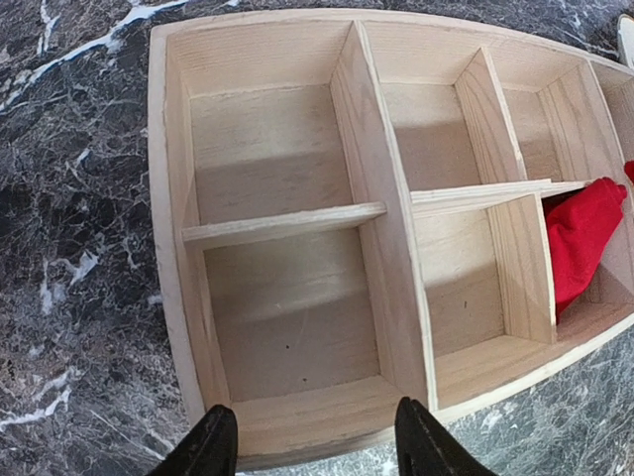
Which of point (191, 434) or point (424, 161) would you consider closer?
point (191, 434)

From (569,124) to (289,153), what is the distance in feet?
0.587

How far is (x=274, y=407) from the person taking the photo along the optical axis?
0.431 ft

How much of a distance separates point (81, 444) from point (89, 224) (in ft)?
0.381

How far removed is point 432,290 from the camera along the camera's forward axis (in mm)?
158

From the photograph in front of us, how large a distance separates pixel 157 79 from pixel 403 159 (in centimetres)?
11.8

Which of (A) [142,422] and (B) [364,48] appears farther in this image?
(A) [142,422]

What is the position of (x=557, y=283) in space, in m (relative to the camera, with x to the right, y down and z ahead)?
(0.125, 0.022, 0.138)

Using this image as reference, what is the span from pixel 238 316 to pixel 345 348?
1.98 inches

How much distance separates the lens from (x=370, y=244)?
14.2cm

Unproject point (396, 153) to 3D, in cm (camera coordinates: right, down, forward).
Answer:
(3.0, -2.9, 11.0)

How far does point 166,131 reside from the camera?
0.100 metres

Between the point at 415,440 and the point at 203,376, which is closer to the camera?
the point at 415,440

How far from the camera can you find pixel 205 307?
0.129m

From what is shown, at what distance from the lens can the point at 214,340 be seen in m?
0.135

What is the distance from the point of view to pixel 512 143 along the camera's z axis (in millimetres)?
133

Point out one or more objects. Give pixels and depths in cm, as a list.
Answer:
- outer wall (307, 416): 11.8 cm

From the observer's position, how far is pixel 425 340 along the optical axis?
10.3cm
